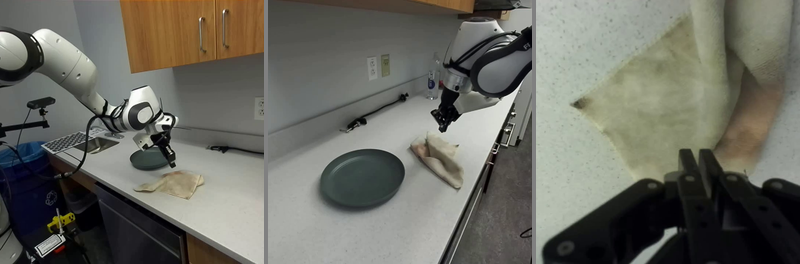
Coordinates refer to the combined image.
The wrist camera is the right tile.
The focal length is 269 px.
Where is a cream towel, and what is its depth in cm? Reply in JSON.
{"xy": [647, 106], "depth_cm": 25.9}
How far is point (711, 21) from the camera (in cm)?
19.6
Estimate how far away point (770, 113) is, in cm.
25.3
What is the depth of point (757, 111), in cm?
25.1
